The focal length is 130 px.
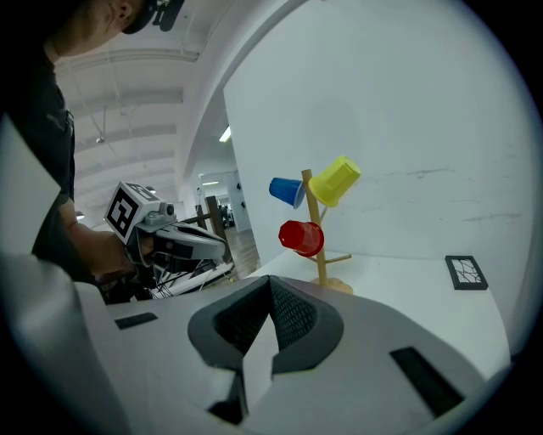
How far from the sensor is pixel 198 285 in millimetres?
1723

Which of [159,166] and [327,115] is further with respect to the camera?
[159,166]

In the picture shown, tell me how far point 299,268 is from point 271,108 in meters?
0.804

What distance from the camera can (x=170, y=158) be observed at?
11.649 feet

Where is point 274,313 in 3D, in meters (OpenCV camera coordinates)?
(0.003, 0.080, 0.090)

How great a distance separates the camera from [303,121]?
0.482m

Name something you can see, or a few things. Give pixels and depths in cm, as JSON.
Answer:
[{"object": "tree", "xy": [321, 245], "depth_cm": 24.5}]

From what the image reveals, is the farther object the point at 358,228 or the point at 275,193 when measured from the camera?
the point at 358,228

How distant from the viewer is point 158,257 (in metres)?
0.160

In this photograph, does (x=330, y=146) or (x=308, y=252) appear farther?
(x=330, y=146)

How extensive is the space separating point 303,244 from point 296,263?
36.4 centimetres

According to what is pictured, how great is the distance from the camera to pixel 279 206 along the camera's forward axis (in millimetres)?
730

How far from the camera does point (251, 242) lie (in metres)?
3.427

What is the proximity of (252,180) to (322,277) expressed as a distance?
73.8 centimetres

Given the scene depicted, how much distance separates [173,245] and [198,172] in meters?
4.458

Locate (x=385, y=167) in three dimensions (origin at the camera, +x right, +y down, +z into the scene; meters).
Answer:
(0.373, -0.155, 0.322)

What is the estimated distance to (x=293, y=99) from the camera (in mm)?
472

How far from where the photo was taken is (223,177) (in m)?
4.391
